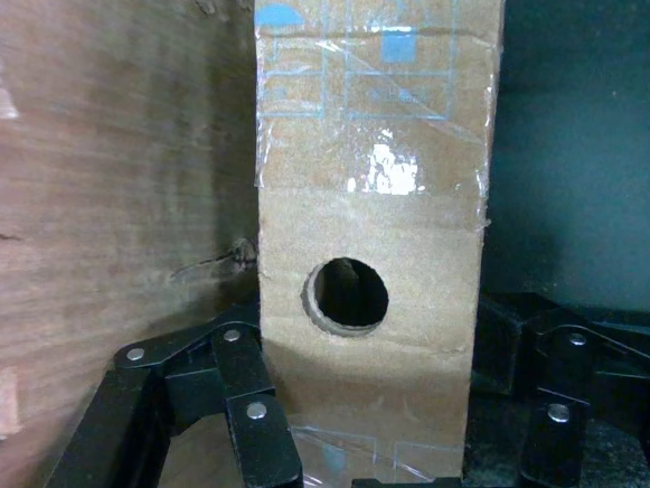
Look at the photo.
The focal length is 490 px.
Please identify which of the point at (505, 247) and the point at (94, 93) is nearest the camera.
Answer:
the point at (94, 93)
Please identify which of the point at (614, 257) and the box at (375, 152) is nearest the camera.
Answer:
the box at (375, 152)
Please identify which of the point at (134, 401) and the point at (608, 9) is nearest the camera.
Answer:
the point at (134, 401)
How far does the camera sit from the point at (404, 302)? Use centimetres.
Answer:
11.2 cm
